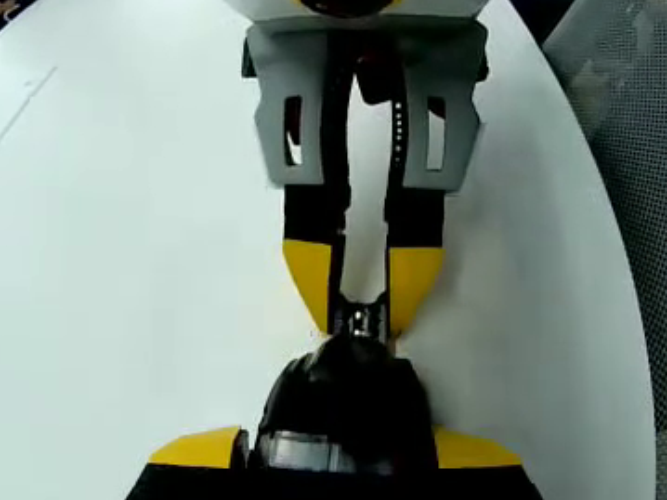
Measured from the camera, the surface at (x=301, y=448) is 0.076 metres away.
Measured from the camera, the closer of the surface at (x=469, y=346) and the surface at (x=103, y=36) is the surface at (x=469, y=346).
The depth of the surface at (x=558, y=38) is 0.286 metres.
The distance between the camera and the surface at (x=173, y=407) comes out to 0.171 metres.
Depth-wise, of the surface at (x=318, y=283) and the surface at (x=130, y=333), the nearer is the surface at (x=318, y=283).
